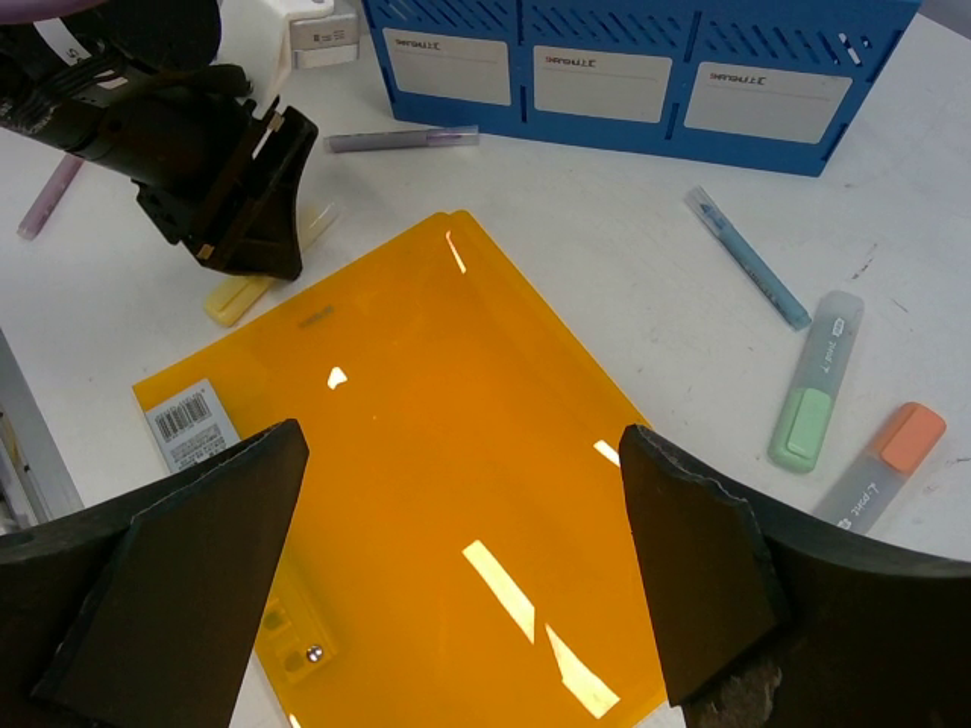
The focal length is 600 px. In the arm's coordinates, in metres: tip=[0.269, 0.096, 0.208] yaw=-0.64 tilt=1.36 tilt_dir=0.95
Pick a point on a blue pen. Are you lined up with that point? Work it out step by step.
Blue pen: pixel (744, 258)
Where the gripper would land if lowered straight down: (496, 564)
Offset right in the image ≈ 0.160 m
Offset up in the image ≈ 0.189 m
Image right, in the arm's axes = (cos(yaw), sin(yaw)) = (cos(-0.64), sin(-0.64)) = (0.802, -0.597)
Image up, in the arm's axes = (-sin(yaw), cos(yaw)) = (0.597, 0.802)
Move = offset right * image right + offset up * image up = 0.160 * (0.802, -0.597) + 0.189 * (0.597, 0.802) = (0.241, 0.056) m
New position = tip + move = (0.269, 0.096) + (0.241, 0.056) = (0.510, 0.152) m
Distance to move = sqrt(0.241^2 + 0.056^2) = 0.247 m
Lined up (within 0.02 m)? 0.247 >= 0.02, so no
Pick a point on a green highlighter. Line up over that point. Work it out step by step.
Green highlighter: pixel (812, 401)
Where the gripper would land if lowered straight down: (496, 564)
Offset right in the image ≈ 0.177 m
Offset up in the image ≈ 0.084 m
Image right, in the arm's axes = (cos(yaw), sin(yaw)) = (cos(-0.64), sin(-0.64)) = (0.802, -0.597)
Image up, in the arm's axes = (-sin(yaw), cos(yaw)) = (0.597, 0.802)
Move = offset right * image right + offset up * image up = 0.177 * (0.802, -0.597) + 0.084 * (0.597, 0.802) = (0.192, -0.038) m
New position = tip + move = (0.269, 0.096) + (0.192, -0.038) = (0.461, 0.058) m
Distance to move = sqrt(0.192^2 + (-0.038)^2) = 0.196 m
Lined up already (within 0.02 m)? 0.196 >= 0.02, so no
